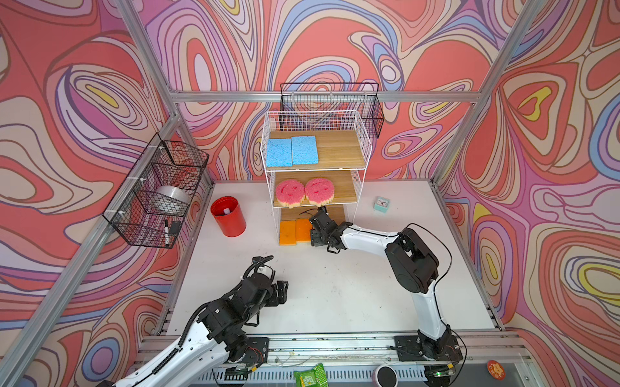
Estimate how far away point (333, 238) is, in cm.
73.0
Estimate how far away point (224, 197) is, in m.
0.971
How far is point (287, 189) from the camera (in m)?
0.813
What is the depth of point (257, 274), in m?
0.612
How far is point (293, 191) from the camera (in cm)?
80.7
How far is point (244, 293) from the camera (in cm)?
57.2
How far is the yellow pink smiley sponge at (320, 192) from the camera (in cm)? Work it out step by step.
Physical size: about 10.0 cm
Edge pixels: (305, 192), (334, 192)
Size in pixels = 334 - 305 = 29 px
Focal length: about 240 px
Depth = focal length * physical size / size in pixels = 240 * 10.0 / 29 = 82.8 cm
